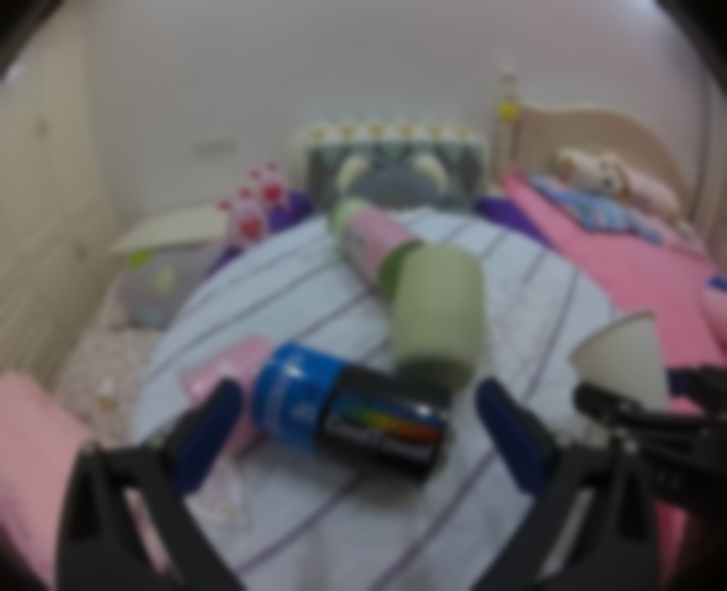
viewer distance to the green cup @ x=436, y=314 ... 18 centimetres
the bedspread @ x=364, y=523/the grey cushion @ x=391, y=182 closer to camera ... The bedspread
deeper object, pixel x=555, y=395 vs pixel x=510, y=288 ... Pixel x=510, y=288
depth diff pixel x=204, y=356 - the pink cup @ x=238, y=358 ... 7 centimetres
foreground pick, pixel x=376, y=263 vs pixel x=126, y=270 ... Pixel x=376, y=263
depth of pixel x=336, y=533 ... 12 centimetres
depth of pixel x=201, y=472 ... 7 centimetres
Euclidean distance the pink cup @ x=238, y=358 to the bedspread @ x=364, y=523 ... 13 centimetres
